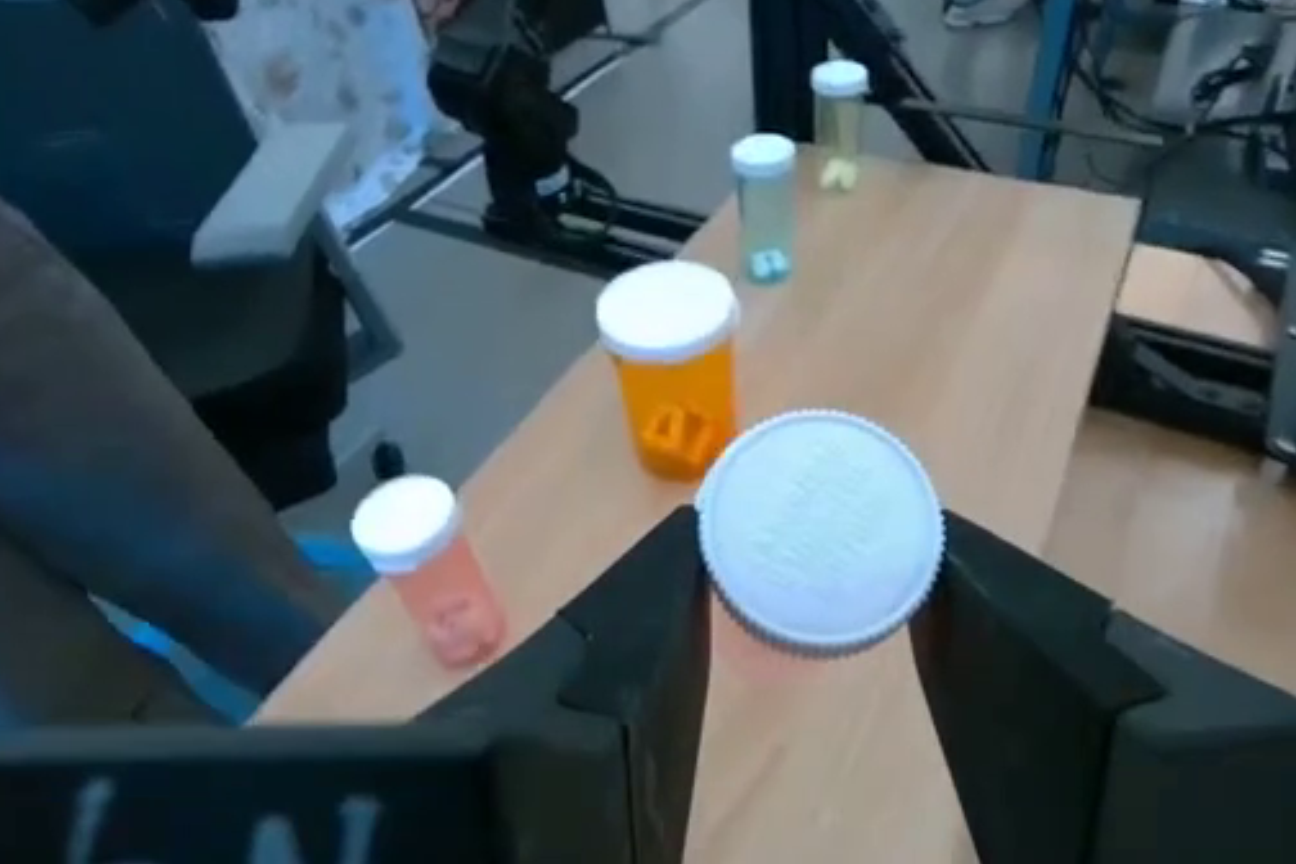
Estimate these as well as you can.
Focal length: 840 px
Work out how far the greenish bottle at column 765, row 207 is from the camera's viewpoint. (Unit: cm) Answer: about 35.8 cm
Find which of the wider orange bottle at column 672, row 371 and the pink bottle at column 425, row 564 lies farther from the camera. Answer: the wider orange bottle
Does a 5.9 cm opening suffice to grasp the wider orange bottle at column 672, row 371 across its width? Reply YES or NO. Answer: YES
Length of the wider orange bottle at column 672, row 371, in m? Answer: about 0.076 m
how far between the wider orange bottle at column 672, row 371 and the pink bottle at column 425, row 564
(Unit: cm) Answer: about 9.3 cm
